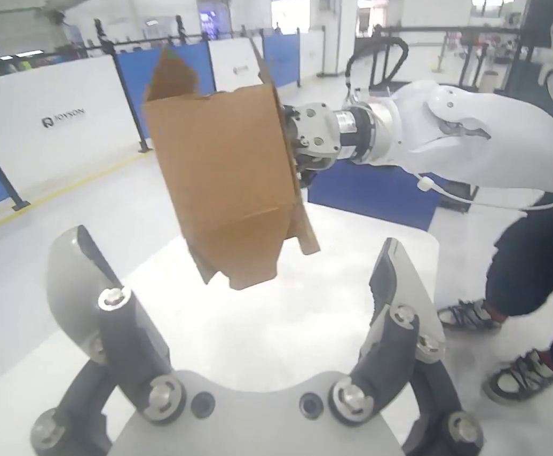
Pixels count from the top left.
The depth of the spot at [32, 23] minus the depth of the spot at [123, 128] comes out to 3.2ft.
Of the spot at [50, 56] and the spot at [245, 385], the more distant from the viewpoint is the spot at [50, 56].
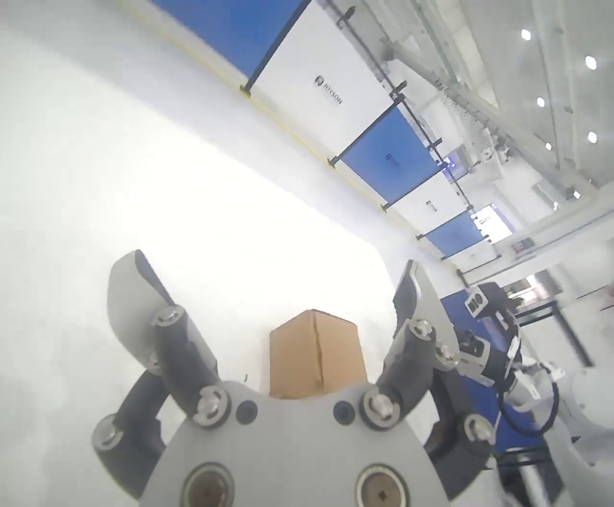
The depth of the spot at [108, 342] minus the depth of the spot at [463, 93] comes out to -15.9ft.
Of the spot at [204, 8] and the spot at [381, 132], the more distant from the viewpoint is the spot at [381, 132].
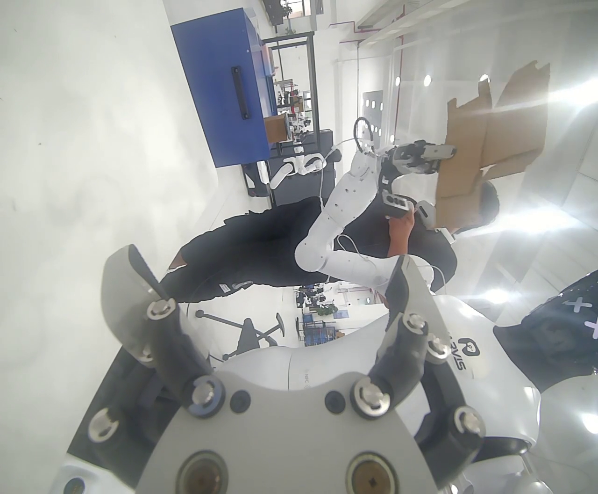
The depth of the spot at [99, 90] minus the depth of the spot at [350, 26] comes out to -17.8ft.
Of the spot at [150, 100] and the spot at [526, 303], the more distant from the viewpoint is the spot at [526, 303].
